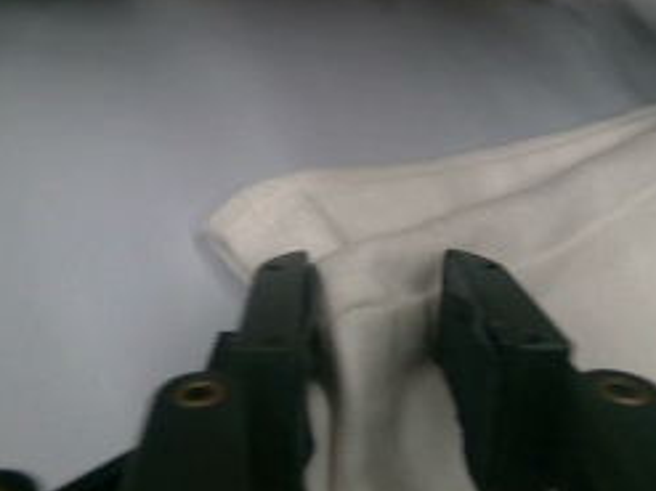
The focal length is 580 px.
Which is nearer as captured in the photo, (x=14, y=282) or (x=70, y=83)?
(x=14, y=282)

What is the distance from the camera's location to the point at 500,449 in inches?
2.91

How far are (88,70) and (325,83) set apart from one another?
0.062 m

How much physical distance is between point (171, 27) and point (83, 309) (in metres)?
0.083

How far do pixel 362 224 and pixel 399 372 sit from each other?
1.39 inches

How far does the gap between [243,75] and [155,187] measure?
4.2 cm

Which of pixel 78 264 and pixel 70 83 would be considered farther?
pixel 70 83

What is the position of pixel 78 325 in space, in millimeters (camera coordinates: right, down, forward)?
(-53, 17, 122)

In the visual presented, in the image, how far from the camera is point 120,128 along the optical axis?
0.145 metres

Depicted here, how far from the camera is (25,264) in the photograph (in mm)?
126

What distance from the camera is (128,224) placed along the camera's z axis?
0.134m

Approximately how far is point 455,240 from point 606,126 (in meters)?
0.082

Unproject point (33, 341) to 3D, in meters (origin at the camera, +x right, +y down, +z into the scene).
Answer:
(-0.061, 0.020, 0.119)

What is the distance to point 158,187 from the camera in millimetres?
139

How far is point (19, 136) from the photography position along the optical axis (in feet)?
0.459

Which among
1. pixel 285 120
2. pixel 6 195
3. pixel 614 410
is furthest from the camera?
pixel 285 120

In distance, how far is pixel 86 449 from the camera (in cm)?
11.0

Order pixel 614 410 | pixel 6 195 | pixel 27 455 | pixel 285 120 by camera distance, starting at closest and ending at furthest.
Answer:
pixel 614 410 < pixel 27 455 < pixel 6 195 < pixel 285 120

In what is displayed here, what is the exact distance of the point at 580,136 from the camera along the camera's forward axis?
168mm

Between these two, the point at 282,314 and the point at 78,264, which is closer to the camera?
the point at 282,314

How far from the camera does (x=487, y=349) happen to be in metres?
0.076

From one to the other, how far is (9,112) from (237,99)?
2.22 inches

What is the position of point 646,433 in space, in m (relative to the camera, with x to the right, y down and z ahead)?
(0.033, 0.020, 0.060)
